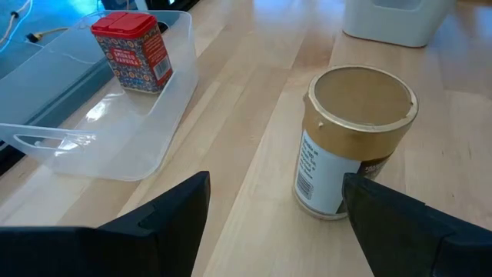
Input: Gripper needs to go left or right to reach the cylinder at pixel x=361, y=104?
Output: Right.
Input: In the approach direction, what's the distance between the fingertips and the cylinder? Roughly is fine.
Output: Approximately 4 cm.
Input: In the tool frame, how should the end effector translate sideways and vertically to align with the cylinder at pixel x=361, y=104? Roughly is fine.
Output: Right 5 cm and up 3 cm.
